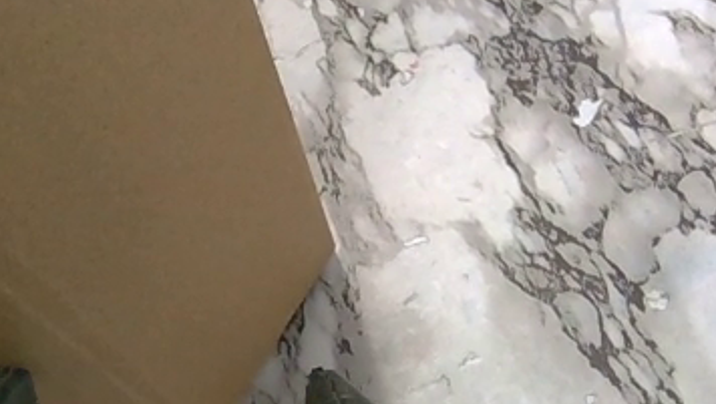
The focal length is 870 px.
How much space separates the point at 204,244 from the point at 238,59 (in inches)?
1.47

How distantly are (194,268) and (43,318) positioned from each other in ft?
0.13

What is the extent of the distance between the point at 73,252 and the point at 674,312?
152 mm

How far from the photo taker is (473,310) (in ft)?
0.75

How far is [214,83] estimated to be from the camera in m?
0.14

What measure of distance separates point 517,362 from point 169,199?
11.1 cm

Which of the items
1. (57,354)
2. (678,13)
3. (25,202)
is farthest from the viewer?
(678,13)

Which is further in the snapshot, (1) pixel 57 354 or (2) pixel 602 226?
(2) pixel 602 226

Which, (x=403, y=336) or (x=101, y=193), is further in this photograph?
(x=403, y=336)

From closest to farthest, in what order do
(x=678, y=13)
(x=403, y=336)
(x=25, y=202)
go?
(x=25, y=202)
(x=403, y=336)
(x=678, y=13)

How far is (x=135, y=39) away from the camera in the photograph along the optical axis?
11.9cm

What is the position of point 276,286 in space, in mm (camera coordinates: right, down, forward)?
(-20, 21, 212)

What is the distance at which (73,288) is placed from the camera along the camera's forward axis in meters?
0.13

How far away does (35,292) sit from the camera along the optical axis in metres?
0.12

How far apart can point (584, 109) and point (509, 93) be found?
0.79 inches

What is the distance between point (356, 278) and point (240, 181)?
7.8 cm

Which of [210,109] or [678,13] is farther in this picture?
[678,13]

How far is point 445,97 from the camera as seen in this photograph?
0.850ft

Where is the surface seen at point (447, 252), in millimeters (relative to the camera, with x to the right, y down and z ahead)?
(22, 14, 237)

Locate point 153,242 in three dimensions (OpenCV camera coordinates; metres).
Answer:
(-0.035, 0.007, 0.146)

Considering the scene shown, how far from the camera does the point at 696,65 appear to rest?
252 mm

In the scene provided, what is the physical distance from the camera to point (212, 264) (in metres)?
0.17

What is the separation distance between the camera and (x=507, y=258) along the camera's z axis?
0.769 ft
